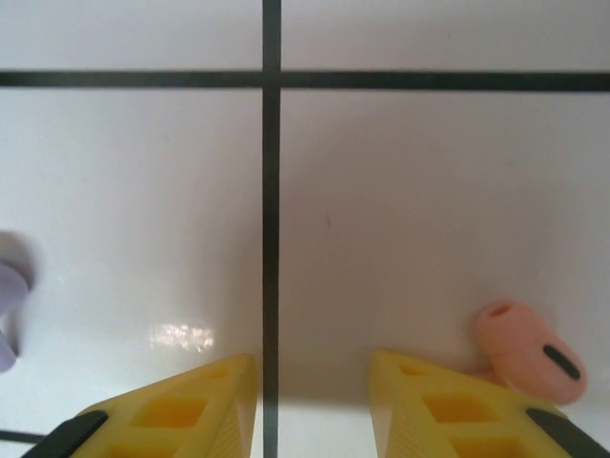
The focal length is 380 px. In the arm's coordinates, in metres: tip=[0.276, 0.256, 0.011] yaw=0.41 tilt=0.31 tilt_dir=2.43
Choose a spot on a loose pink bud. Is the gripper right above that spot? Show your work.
Loose pink bud: at (529, 358)
Going straight down, the gripper lands at: (313, 368)
Error right in the image ~ 0.051 m
Error up in the image ~ 0.006 m
Image right, in the arm's axes = (cos(yaw), sin(yaw)) = (cos(0.41), sin(0.41)) = (0.917, 0.399)
Image up, in the arm's axes = (-sin(yaw), cos(yaw)) = (-0.399, 0.917)
Move = error right * image right + error up * image up = 0.051 * (0.917, 0.399) + 0.006 * (-0.399, 0.917) = (0.044, 0.026) m
New position = tip + move = (0.276, 0.256) + (0.044, 0.026) = (0.320, 0.282) m
Length of the move = sqrt(0.044**2 + 0.026**2) = 0.051 m
Lined up (within 0.02 m)? 0.051 >= 0.02, so no
